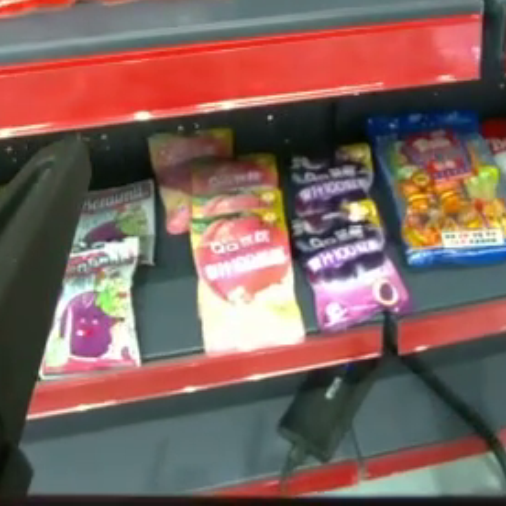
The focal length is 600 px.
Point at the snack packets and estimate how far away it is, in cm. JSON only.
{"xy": [299, 242], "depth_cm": 73.7}
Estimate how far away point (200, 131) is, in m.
0.81
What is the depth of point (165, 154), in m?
0.80
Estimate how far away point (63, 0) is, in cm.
36.3
